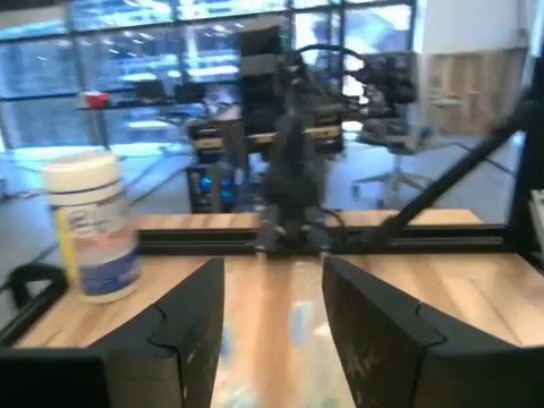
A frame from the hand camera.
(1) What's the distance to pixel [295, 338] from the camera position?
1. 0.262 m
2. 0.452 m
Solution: 2
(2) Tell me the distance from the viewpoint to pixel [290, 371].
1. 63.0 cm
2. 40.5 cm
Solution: 2
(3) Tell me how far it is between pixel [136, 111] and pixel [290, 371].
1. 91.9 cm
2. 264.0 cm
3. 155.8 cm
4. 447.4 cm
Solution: 4
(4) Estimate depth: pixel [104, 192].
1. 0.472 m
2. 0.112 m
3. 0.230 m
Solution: 1
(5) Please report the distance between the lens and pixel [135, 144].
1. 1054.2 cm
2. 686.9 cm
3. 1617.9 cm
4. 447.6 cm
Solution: 4
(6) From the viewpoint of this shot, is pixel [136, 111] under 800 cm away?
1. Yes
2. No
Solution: 1
